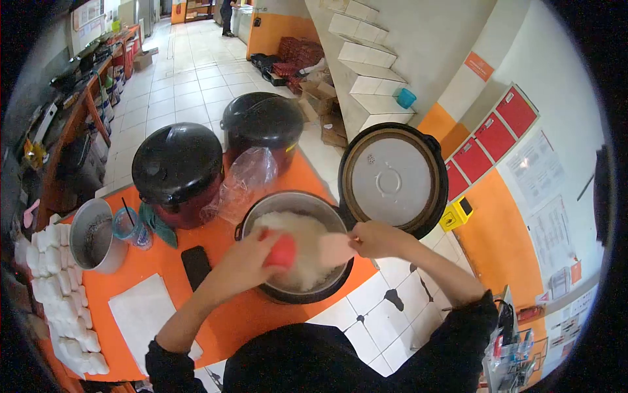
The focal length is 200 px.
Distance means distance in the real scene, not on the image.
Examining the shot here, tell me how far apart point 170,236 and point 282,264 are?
1.315 ft

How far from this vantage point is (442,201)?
1.059 ft

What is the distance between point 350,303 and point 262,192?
122.0cm

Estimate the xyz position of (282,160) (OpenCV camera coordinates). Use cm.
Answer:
(-6.2, -11.1, 63.0)

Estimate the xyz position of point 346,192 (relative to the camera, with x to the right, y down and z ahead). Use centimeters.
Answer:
(10.8, -0.6, 48.6)

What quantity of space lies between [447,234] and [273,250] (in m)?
2.552

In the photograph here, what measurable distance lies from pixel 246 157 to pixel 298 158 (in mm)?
324

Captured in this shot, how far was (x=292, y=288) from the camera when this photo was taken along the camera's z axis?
389 millimetres

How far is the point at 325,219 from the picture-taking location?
0.503 m

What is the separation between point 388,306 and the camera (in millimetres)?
1409

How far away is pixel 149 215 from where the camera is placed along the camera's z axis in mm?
478

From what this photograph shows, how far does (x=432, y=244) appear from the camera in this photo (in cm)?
226.8

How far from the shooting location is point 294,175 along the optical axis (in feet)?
2.467

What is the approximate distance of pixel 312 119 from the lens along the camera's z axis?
7.178 ft

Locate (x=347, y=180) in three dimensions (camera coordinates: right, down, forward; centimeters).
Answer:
(10.9, -3.7, 48.6)

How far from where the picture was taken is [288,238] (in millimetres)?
370
